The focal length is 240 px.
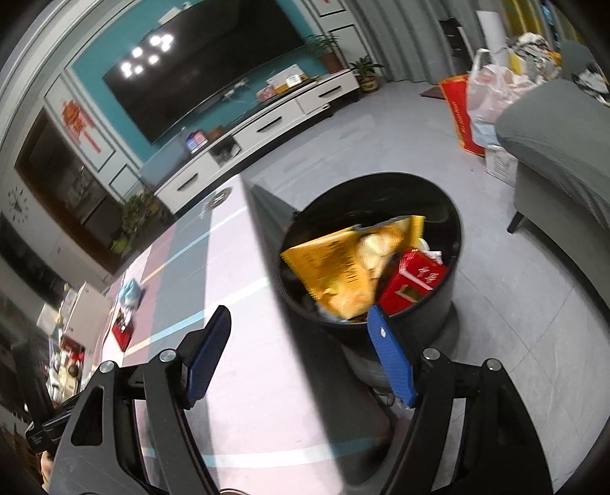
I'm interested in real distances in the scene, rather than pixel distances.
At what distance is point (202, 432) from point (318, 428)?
0.142 metres

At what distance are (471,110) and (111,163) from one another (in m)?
2.737

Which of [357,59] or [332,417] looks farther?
[357,59]

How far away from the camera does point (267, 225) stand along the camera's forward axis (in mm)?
450

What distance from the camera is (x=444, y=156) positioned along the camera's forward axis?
0.893 meters

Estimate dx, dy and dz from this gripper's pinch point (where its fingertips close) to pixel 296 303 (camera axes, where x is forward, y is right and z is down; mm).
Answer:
(109, -7, 21)

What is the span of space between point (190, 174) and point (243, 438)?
1991mm

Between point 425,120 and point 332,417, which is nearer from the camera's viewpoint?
point 332,417

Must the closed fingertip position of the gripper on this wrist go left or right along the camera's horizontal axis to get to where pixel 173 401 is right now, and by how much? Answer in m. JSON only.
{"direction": "left", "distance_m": 0.038}

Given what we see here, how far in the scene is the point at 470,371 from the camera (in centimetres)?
6.1

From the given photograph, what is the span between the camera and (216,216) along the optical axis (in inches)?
19.75

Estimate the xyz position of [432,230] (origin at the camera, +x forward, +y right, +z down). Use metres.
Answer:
(0.295, 0.183, -0.023)

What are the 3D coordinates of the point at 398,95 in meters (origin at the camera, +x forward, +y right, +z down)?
(1.612, 0.842, -1.326)

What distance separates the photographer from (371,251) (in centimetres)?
22.9

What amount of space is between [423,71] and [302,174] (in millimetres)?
1684

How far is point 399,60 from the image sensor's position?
5.429 feet

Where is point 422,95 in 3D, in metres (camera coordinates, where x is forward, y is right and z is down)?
(1.419, 0.973, -1.225)

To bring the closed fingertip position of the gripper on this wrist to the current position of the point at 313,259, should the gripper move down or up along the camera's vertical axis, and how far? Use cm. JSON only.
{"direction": "up", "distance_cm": 2.4}

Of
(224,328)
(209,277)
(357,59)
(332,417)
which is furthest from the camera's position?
(357,59)

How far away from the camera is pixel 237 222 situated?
1.416 ft

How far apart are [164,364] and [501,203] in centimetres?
94.7

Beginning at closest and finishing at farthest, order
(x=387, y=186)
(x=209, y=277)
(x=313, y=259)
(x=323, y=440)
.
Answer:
(x=323, y=440) < (x=313, y=259) < (x=387, y=186) < (x=209, y=277)

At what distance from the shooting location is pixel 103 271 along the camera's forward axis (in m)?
2.260

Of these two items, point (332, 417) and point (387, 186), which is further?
point (387, 186)

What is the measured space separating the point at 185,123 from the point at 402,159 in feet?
6.063

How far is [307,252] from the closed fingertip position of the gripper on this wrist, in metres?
0.123

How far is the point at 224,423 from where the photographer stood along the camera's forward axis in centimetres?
18.5
